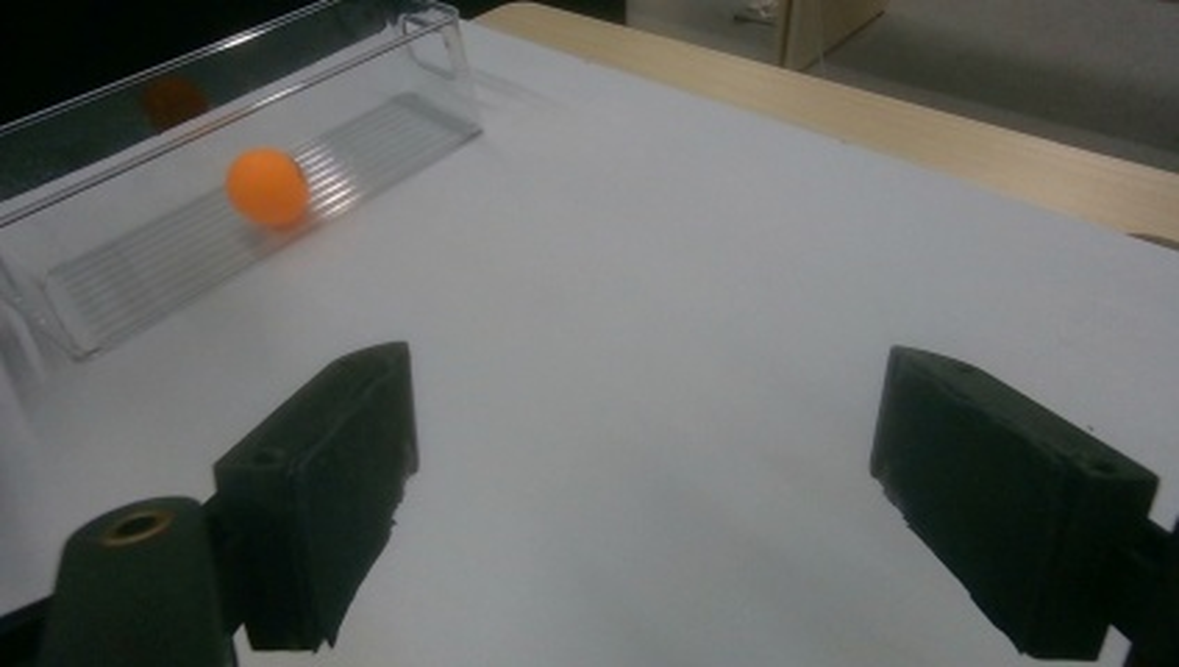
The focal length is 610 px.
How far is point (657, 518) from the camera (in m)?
0.208
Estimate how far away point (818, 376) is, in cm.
24.0
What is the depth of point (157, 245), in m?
0.339
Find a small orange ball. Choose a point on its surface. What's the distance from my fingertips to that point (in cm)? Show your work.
Where the fingertips would meet: at (636, 368), depth ~ 11.2 cm
Small orange ball: at (268, 190), depth ~ 31.4 cm
Ahead = object depth - fingertip depth = 31.4 - 11.2 = 20.2 cm
Right of the fingertips ~ -17.6 cm
Down from the fingertips ~ -8.1 cm
Distance = sqrt(ahead**2 + right**2 + down**2) = sqrt(20.2**2 + (-17.6)**2 + (-8.1)**2) = 28.0 cm
